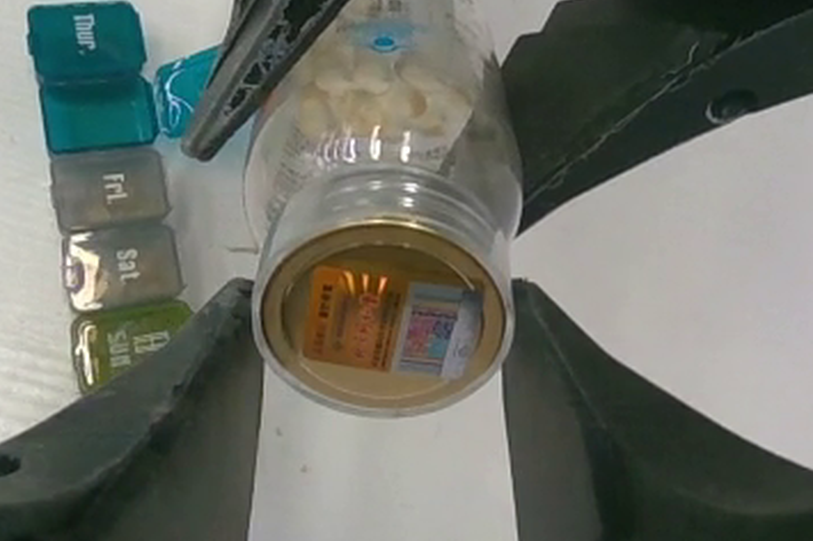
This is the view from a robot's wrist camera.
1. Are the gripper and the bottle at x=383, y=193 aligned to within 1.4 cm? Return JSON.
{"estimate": false}
